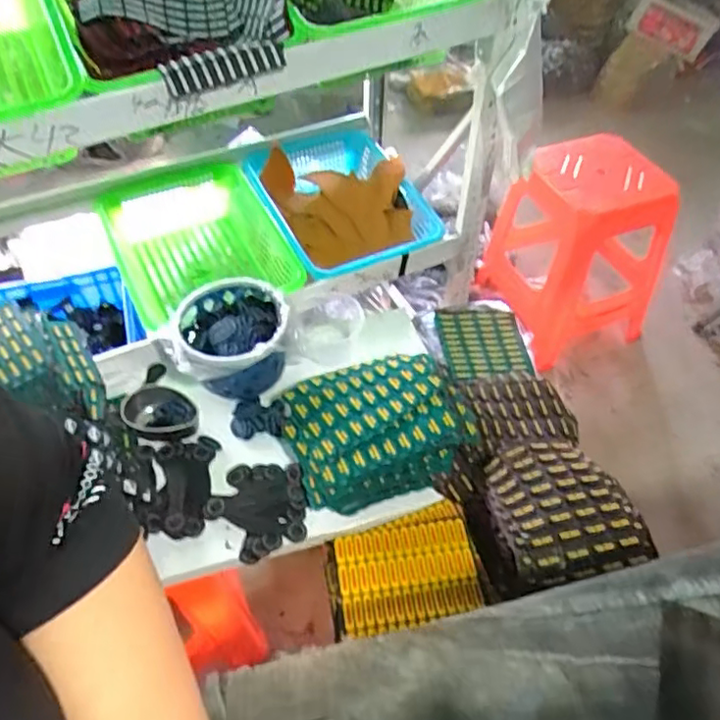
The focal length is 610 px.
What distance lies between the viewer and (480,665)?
1.732ft

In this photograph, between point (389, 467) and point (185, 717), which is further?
point (389, 467)

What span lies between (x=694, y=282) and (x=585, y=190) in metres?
0.636

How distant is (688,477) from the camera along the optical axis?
1.475 m

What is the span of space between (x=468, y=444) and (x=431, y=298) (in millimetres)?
909

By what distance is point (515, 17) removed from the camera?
81.8 cm

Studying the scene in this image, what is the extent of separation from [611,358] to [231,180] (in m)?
1.121

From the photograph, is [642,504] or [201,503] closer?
[201,503]

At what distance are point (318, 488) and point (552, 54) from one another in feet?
6.463

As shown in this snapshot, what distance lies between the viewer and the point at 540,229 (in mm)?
1693

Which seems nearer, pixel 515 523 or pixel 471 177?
pixel 515 523

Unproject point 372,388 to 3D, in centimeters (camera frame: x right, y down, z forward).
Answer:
(1.8, 4.2, 88.4)

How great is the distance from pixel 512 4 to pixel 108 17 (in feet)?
1.776

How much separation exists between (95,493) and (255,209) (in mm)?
1033

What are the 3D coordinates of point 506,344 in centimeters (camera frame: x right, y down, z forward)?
(25.1, -2.6, 104.7)

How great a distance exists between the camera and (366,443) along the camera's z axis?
82.4 centimetres

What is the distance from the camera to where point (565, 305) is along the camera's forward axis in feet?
4.967

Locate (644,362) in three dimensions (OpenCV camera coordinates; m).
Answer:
(0.755, 0.006, 1.616)

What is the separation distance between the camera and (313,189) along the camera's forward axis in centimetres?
132.8

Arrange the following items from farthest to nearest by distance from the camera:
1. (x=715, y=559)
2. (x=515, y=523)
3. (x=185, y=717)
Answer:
1. (x=515, y=523)
2. (x=715, y=559)
3. (x=185, y=717)

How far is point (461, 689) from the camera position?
1.690 ft

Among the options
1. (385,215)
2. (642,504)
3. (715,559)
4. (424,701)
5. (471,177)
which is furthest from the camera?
(642,504)

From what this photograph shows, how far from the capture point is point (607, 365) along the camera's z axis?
165.5 cm
